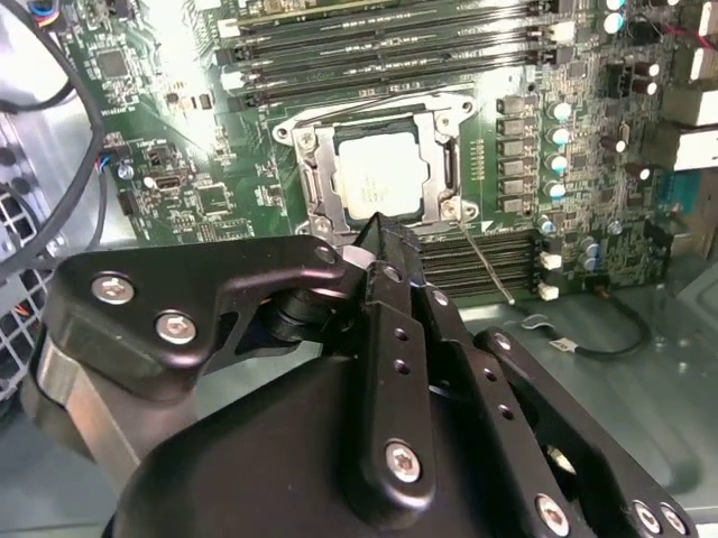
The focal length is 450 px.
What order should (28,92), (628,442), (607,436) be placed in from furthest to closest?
1. (28,92)
2. (628,442)
3. (607,436)

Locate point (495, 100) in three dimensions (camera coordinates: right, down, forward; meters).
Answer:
(0.069, -0.083, 0.223)

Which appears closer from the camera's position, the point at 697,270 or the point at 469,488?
the point at 469,488

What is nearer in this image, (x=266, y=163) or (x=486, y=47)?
(x=486, y=47)

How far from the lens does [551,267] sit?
0.245m

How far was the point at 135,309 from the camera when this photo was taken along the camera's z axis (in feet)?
0.231

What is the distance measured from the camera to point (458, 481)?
0.074 meters

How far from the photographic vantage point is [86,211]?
0.869 ft

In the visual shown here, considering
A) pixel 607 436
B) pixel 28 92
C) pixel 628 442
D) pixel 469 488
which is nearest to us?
pixel 469 488

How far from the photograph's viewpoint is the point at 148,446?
64 millimetres

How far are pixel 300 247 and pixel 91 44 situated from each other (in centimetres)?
18.2

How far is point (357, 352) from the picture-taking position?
0.094 metres

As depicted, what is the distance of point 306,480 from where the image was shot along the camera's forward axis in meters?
0.063

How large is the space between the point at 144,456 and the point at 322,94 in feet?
0.636

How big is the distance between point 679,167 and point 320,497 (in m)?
0.230

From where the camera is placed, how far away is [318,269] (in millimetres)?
108

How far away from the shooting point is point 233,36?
0.659 feet

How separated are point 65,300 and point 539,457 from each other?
0.082m

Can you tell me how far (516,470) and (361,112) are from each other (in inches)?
7.44

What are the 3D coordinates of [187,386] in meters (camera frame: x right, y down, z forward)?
(-0.027, 0.020, 0.072)

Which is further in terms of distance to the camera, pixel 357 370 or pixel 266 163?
pixel 266 163

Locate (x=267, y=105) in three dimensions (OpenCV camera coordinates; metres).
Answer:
(-0.045, -0.081, 0.225)

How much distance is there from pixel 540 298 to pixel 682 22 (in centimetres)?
15.5
